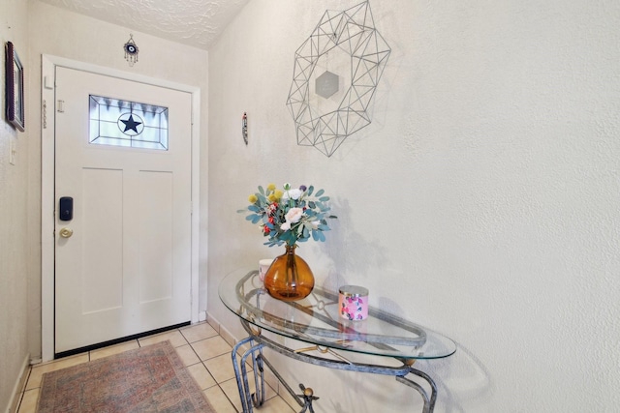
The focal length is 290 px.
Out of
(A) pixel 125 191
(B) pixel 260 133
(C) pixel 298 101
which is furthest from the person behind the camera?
(A) pixel 125 191

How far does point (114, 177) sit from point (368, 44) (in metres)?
2.01

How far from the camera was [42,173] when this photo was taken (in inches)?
75.2

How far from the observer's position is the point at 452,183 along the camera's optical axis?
33.6 inches

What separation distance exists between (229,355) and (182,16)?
238cm

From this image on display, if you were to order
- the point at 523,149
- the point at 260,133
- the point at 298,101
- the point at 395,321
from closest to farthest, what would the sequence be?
the point at 523,149 < the point at 395,321 < the point at 298,101 < the point at 260,133

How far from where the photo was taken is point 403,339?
0.85 metres

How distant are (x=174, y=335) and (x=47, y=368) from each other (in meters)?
0.75

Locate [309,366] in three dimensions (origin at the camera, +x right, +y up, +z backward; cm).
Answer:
(0, -80, -145)

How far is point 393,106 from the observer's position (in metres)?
1.01

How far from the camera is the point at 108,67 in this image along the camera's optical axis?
2.09 meters

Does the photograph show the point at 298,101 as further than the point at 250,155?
No

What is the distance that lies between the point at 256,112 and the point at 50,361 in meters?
2.14

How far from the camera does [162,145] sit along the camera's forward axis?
7.65 ft

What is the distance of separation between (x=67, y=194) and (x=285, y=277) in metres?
1.84

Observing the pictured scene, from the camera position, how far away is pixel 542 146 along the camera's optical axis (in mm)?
681

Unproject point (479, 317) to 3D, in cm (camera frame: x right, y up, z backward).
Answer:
(47, -31, -80)

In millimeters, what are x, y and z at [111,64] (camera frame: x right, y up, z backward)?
(-1434, 1031, -2109)

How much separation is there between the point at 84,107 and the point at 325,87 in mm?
1815

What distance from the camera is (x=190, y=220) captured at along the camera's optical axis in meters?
2.47

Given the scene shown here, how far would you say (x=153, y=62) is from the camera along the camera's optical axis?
7.41 ft

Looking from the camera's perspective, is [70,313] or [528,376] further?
[70,313]

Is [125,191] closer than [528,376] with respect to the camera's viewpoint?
No
